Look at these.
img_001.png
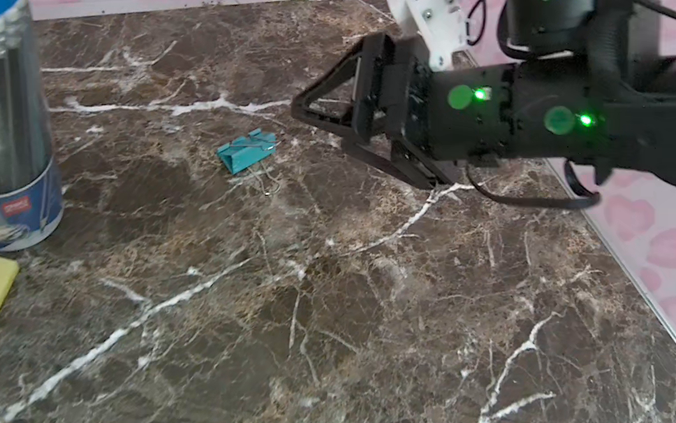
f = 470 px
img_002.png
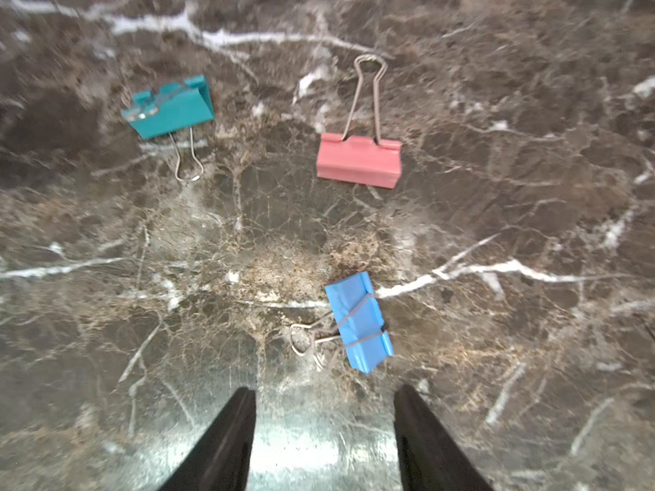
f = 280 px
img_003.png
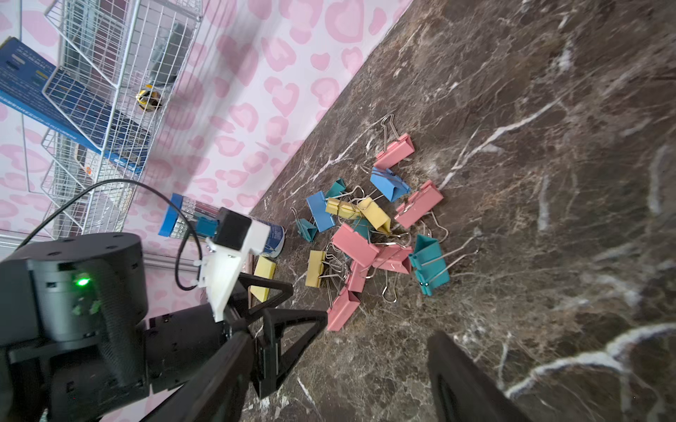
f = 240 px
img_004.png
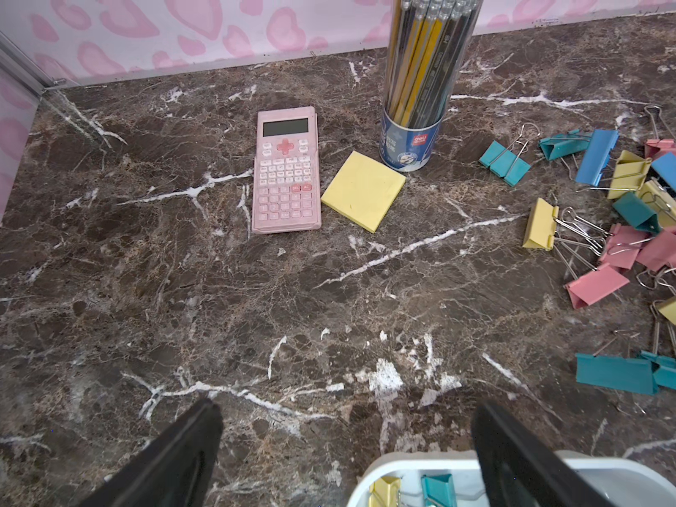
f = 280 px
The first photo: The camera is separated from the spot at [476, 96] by 11.2 inches.
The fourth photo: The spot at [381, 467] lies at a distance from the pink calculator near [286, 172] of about 11.6 inches.
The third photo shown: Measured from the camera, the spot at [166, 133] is 20.3 inches away.
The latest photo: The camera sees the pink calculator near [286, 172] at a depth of 13.8 inches.
